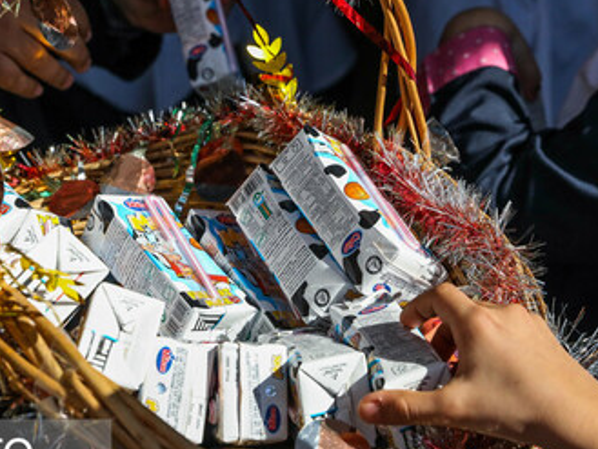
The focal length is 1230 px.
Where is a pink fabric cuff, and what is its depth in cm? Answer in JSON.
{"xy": [466, 57], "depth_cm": 82.0}
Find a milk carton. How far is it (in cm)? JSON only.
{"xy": [355, 217], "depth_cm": 64.0}
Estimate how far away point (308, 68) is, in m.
0.973
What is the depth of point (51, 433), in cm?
55.4
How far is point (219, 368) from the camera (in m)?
0.621
